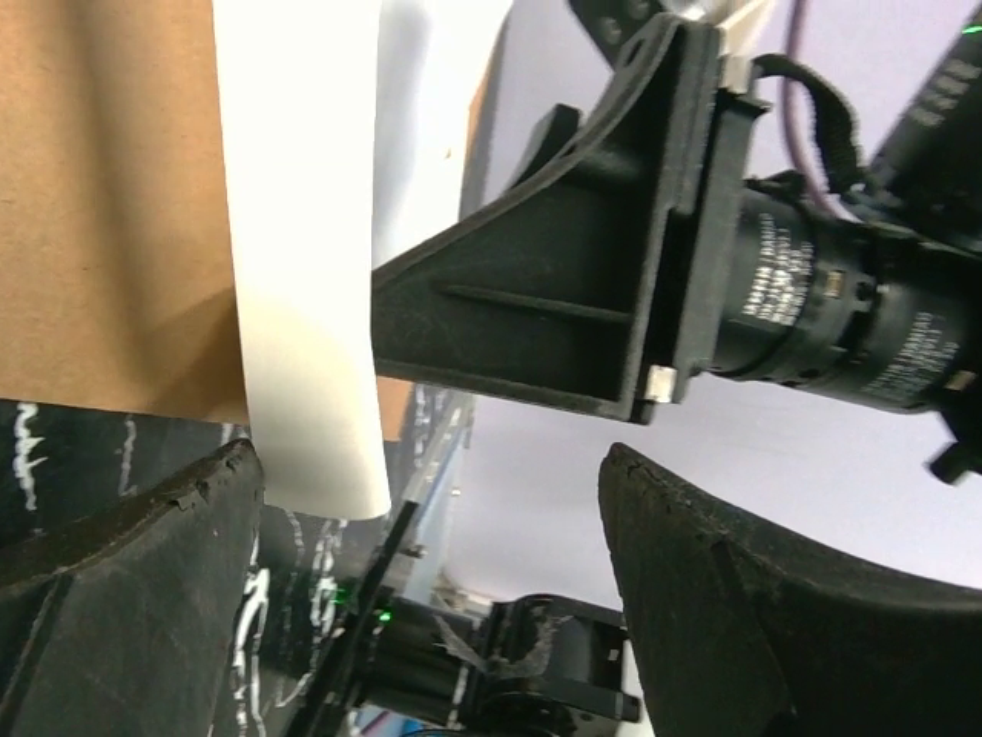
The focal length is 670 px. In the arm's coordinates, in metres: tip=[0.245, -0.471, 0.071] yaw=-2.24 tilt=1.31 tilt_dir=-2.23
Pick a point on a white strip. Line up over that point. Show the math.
White strip: pixel (295, 54)
Going straight down, the gripper lands at: (202, 402)
Error right in the image ≈ 0.011 m
Error up in the image ≈ 0.081 m
Image right, in the arm's axes = (cos(yaw), sin(yaw)) = (cos(-2.24), sin(-2.24)) = (-0.620, -0.784)
Image up, in the arm's axes = (-sin(yaw), cos(yaw)) = (0.784, -0.620)
Move = error right × image right + error up × image up = 0.011 × (-0.620, -0.784) + 0.081 × (0.784, -0.620) = (0.057, -0.059) m
Goal = tip + move = (0.245, -0.471) + (0.057, -0.059) = (0.302, -0.530) m
Length of the move = √(0.057² + (-0.059)²) = 0.082 m
Already lined up (within 0.02 m)? 0.082 ≥ 0.02, so no
